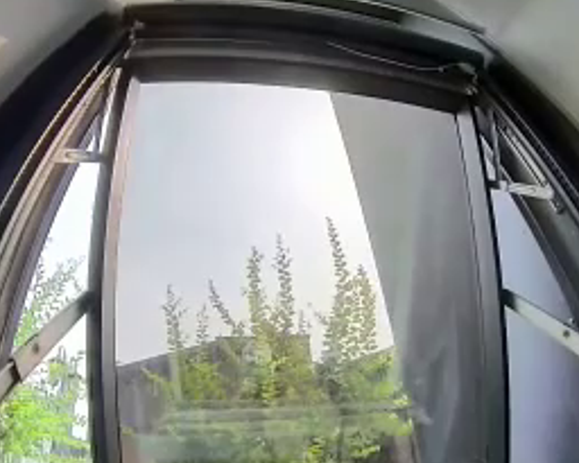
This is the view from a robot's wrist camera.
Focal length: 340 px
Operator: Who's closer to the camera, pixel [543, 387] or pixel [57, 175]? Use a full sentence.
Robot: Comparing pixel [543, 387] and pixel [57, 175], the smaller distance from the camera belongs to pixel [57, 175].
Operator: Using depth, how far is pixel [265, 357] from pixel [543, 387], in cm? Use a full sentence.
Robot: The segment joining pixel [265, 357] and pixel [543, 387] has a length of 51.8 centimetres.
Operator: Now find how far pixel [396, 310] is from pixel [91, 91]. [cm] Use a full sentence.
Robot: The segment joining pixel [91, 91] and pixel [396, 310] has a length of 57.6 centimetres.
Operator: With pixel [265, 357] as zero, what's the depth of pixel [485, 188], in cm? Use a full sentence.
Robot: In this image, pixel [485, 188] is behind pixel [265, 357] by roughly 10.3 centimetres.
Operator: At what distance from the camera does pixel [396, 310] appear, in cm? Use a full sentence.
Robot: Pixel [396, 310] appears at a camera distance of 56.1 centimetres.
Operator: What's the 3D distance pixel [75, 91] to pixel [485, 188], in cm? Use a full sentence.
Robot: Pixel [485, 188] lies at a distance from pixel [75, 91] of about 66.7 centimetres.
